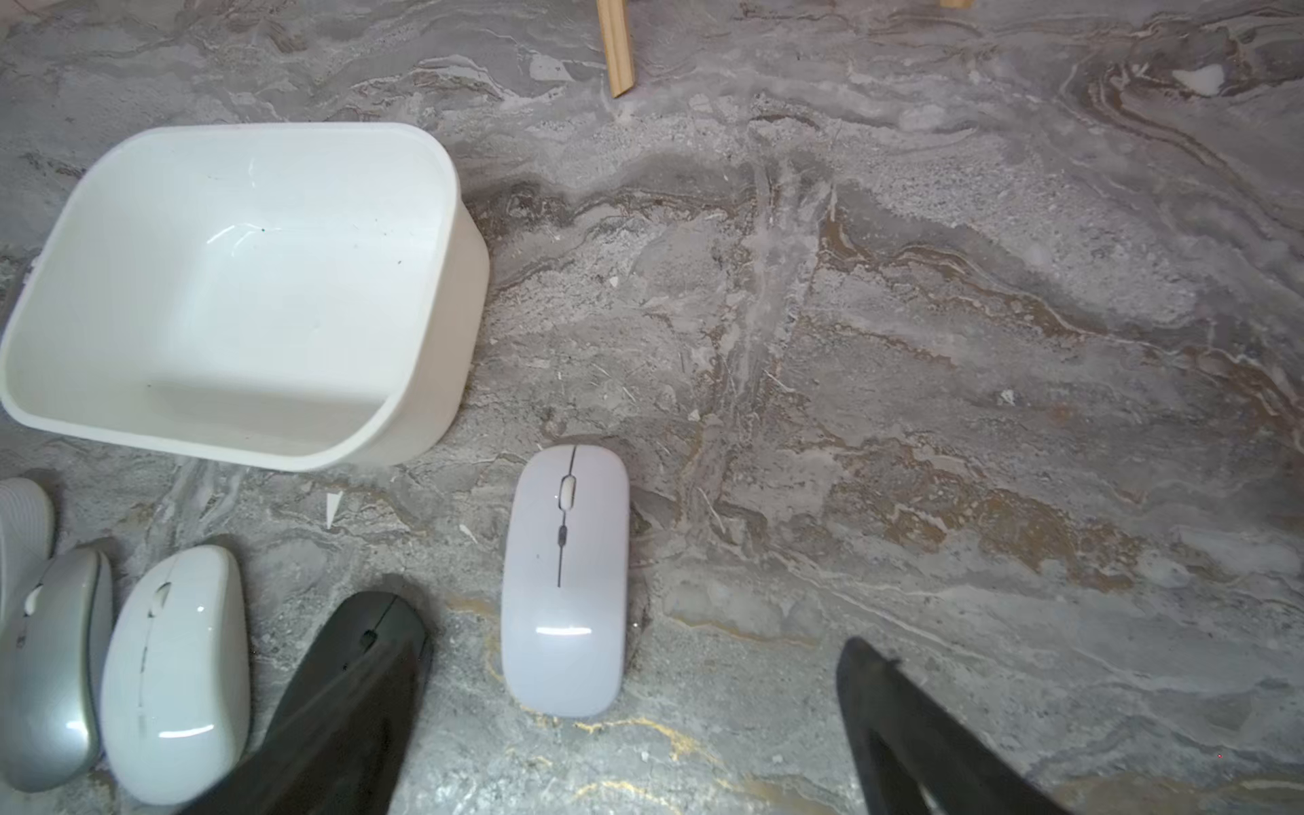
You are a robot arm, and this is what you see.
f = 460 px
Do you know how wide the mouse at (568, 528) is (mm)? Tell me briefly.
The mouse at (568, 528) is roughly 54 millimetres across.
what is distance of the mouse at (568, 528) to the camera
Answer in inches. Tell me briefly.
The mouse at (568, 528) sits 8.1 inches from the camera.
